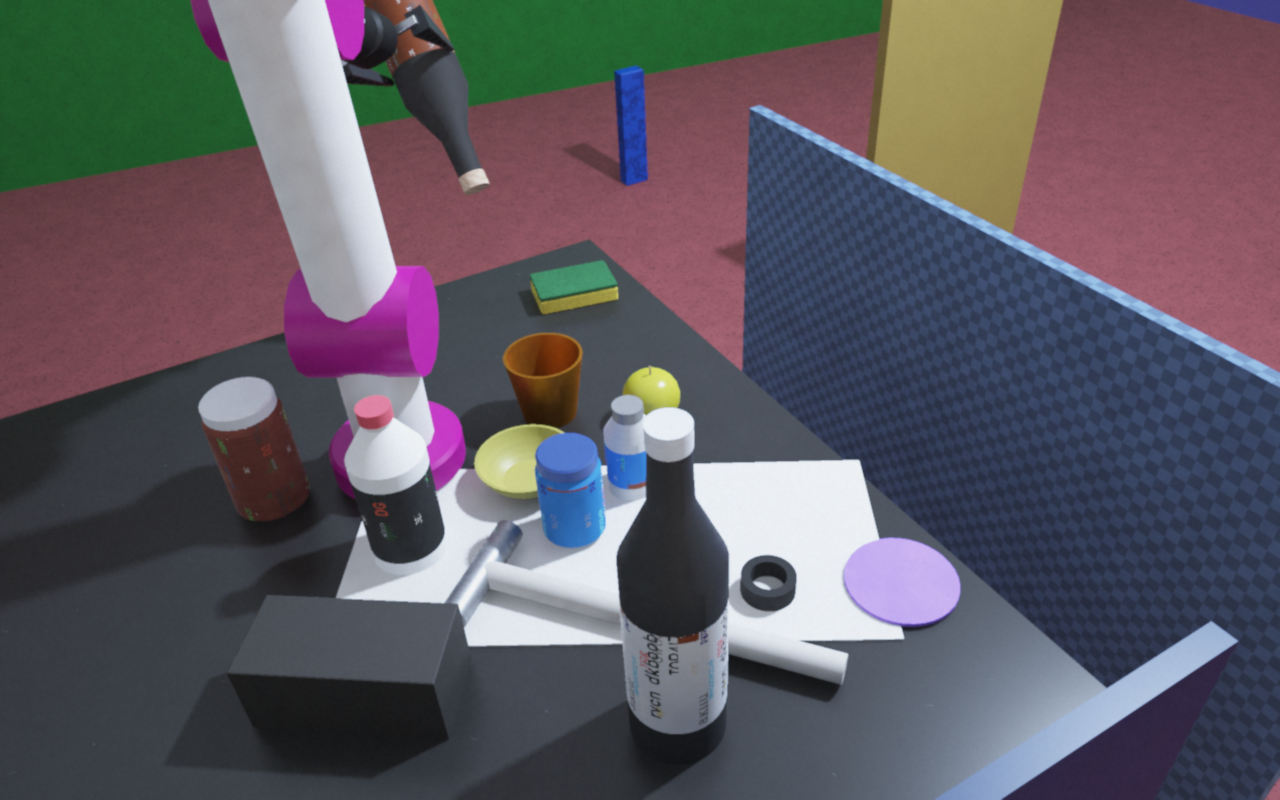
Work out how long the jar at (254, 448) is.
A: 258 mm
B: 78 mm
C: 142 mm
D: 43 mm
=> C
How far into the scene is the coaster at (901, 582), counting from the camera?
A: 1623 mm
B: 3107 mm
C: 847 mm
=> C
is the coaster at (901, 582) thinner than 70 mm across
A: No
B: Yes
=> A
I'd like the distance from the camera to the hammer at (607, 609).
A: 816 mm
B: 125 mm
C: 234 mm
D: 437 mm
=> A
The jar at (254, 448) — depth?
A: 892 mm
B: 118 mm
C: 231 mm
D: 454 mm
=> A
